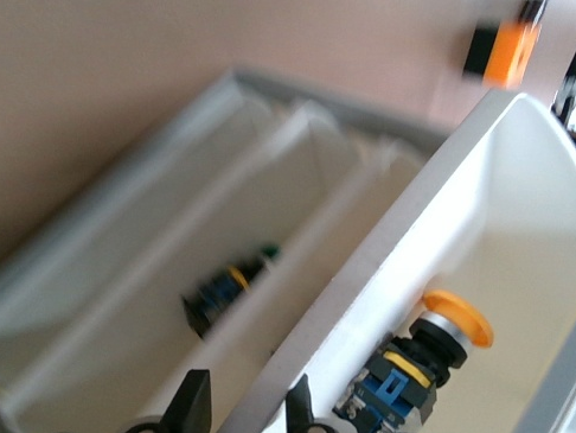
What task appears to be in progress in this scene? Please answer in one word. Sorting
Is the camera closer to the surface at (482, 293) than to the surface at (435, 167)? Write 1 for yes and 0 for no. 0
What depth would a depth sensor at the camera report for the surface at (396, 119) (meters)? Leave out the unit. 0.275
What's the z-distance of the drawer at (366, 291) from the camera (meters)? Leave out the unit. 0.157
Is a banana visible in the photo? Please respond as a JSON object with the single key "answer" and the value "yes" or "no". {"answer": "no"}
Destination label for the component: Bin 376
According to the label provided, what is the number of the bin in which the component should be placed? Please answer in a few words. Bin 376
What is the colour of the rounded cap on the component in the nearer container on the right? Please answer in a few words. Orange
